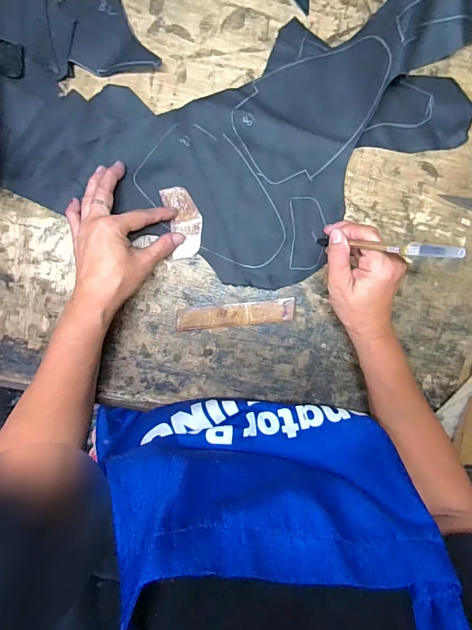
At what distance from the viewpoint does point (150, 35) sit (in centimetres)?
37.5

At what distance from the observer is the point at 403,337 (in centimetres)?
40.6

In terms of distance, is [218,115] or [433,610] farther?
[218,115]

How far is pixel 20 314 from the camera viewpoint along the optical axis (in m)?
0.394

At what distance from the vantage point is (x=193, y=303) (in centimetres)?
39.6

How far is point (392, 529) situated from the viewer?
240 millimetres

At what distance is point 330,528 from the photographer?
240 millimetres

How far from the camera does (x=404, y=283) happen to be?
0.401 meters

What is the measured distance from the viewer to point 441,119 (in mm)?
384

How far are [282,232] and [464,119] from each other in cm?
22.0

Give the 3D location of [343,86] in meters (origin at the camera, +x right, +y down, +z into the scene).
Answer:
(0.106, -0.226, 0.366)

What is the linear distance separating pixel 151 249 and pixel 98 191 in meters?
0.074

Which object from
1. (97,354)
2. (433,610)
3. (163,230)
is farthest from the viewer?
(163,230)

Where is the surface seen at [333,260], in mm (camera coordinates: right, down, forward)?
(91, -51, 347)

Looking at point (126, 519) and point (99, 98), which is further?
point (99, 98)

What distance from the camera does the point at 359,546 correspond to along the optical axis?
232 millimetres

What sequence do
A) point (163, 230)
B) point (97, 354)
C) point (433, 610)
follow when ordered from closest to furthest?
point (433, 610), point (97, 354), point (163, 230)

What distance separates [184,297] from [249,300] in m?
0.069

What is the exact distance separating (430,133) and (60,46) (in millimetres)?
385

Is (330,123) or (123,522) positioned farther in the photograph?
(330,123)

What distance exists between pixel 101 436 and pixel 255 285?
26.5cm

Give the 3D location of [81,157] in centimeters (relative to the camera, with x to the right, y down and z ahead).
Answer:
(-15.6, -15.9, 37.5)

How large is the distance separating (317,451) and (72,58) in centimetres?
44.3
